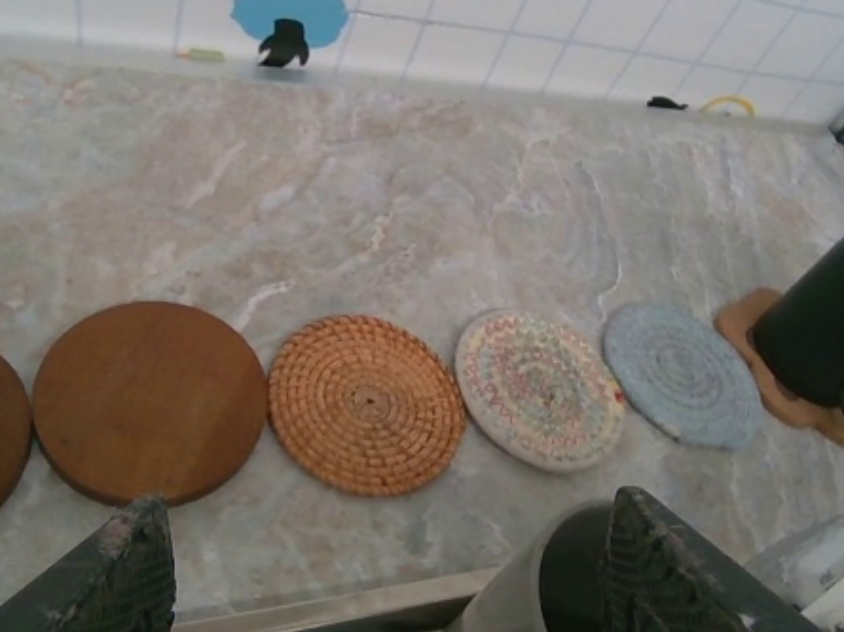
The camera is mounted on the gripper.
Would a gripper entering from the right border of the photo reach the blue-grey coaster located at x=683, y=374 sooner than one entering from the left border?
yes
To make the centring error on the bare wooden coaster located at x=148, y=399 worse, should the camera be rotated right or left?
right
